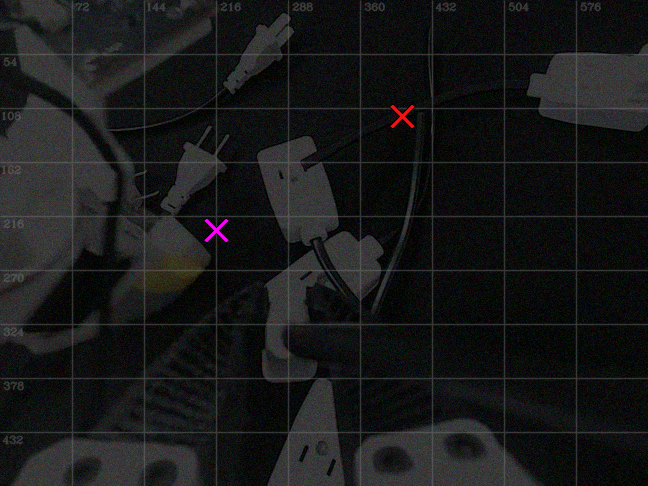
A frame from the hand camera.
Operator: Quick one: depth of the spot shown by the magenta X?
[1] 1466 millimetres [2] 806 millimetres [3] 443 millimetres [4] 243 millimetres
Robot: 4
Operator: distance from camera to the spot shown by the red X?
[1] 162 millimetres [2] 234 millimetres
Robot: 2
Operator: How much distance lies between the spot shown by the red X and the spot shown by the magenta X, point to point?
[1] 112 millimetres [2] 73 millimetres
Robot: 1
